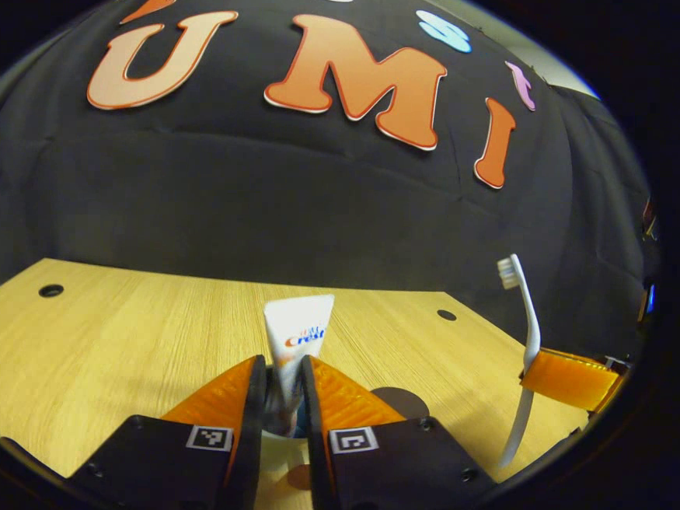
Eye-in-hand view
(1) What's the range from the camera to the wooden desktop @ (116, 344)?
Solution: It's about 22 cm away.
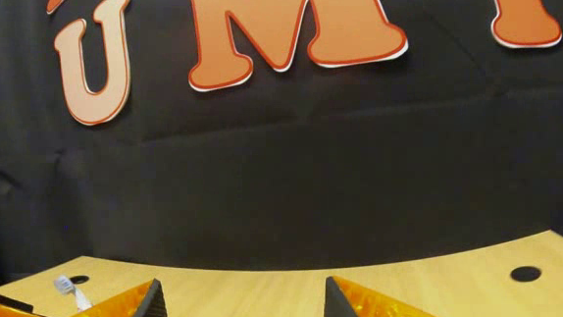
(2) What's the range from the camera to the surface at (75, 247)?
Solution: It's about 73 cm away.
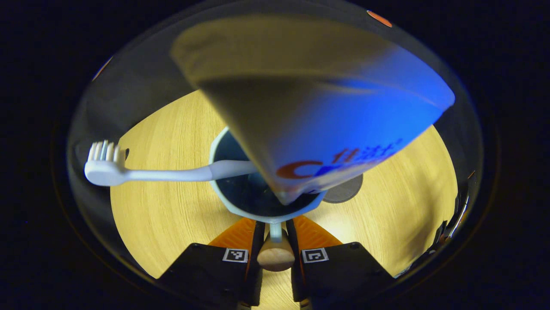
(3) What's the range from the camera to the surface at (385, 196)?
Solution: It's about 21 cm away.
